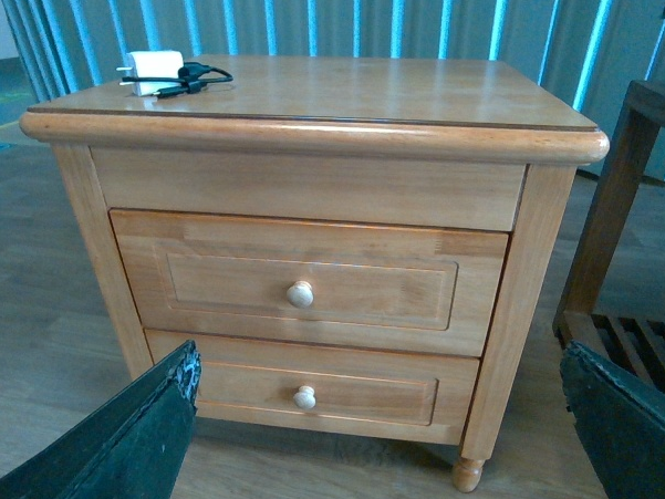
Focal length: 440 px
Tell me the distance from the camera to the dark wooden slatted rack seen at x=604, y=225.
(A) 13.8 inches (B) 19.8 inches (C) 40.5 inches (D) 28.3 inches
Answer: D
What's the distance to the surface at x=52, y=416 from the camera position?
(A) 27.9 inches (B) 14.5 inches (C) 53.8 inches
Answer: A
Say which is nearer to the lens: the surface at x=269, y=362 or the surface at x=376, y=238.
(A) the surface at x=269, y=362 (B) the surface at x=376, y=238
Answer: B
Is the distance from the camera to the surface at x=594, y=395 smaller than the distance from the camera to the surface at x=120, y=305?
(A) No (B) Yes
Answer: B
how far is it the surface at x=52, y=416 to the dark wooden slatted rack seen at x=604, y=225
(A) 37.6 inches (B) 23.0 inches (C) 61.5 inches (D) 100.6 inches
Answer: A
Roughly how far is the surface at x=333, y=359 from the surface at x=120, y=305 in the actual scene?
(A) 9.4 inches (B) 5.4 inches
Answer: A
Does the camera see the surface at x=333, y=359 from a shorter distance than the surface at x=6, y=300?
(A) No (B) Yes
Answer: B
